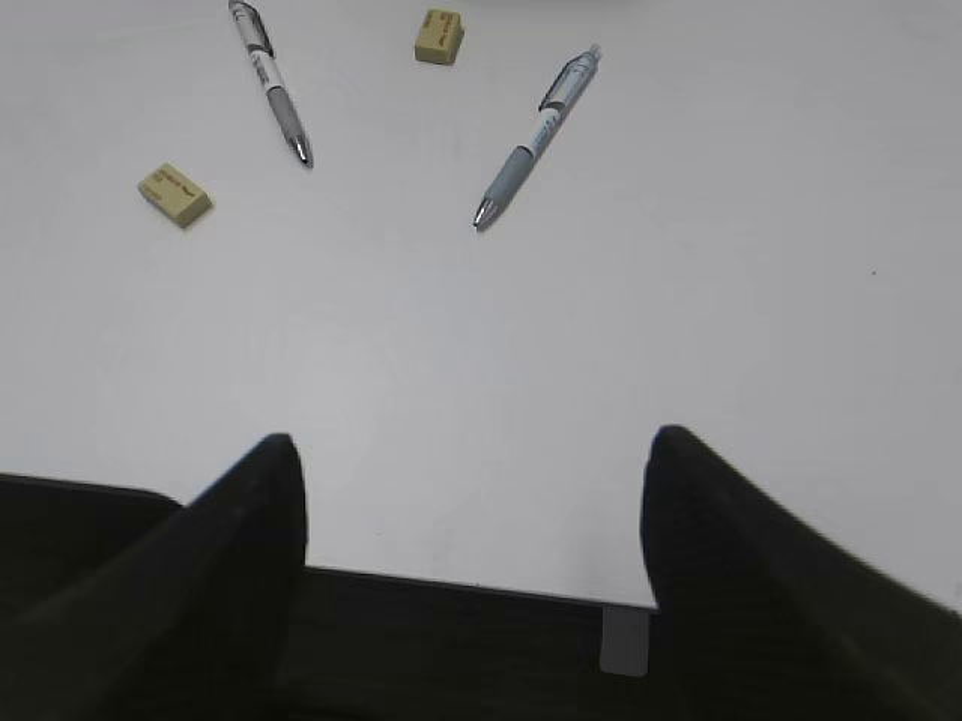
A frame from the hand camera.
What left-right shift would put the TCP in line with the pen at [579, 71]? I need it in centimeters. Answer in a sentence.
Seen from the wrist camera, the pen at [579, 71] is offset from the fingertips by 6.6 centimeters right.
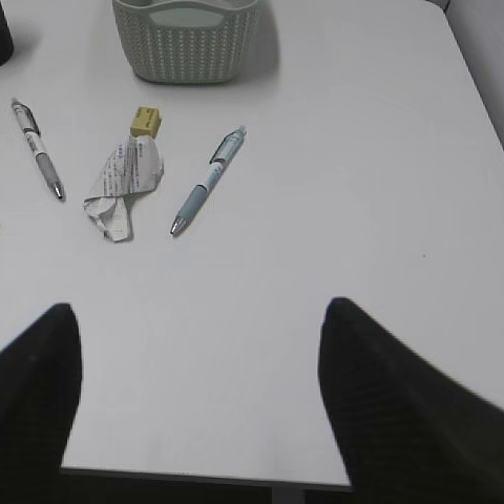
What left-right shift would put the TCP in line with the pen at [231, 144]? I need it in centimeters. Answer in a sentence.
Seen from the wrist camera, the pen at [231, 144] is offset from the fingertips by 3.2 centimeters right.
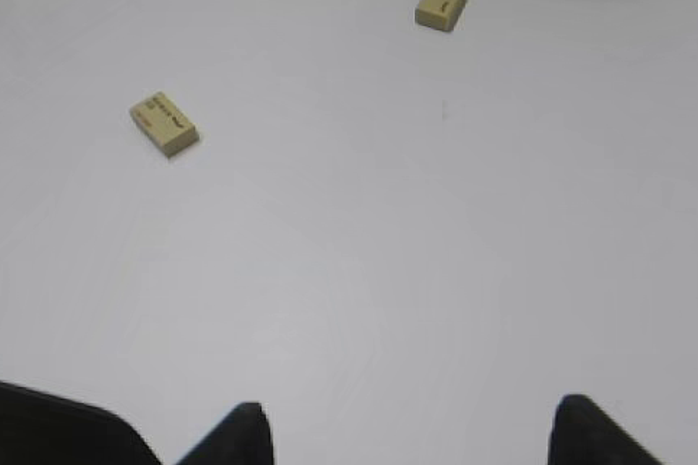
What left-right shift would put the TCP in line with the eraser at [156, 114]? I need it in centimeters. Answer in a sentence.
Seen from the wrist camera, the eraser at [156, 114] is offset from the fingertips by 13.2 centimeters left.
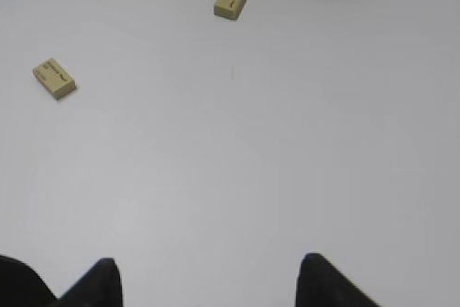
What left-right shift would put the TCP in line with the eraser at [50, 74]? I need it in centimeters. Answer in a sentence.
Seen from the wrist camera, the eraser at [50, 74] is offset from the fingertips by 13.0 centimeters left.
